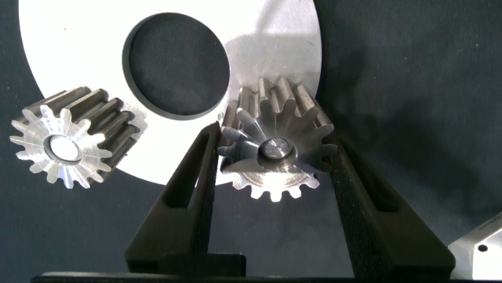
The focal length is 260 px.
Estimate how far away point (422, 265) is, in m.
0.063
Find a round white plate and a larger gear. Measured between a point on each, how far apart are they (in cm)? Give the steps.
Round white plate: at (78, 47), depth ≈ 11.8 cm
Larger gear: at (270, 153), depth ≈ 10.8 cm
Gap across the image ≈ 10.1 cm
Depth gap = 11.8 - 10.8 = 1.0 cm
Distance = √(gap across the image² + depth gap²) = √(10.1² + 1.0²) = 10.1 cm
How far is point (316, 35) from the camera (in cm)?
12.2
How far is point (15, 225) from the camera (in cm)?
17.4
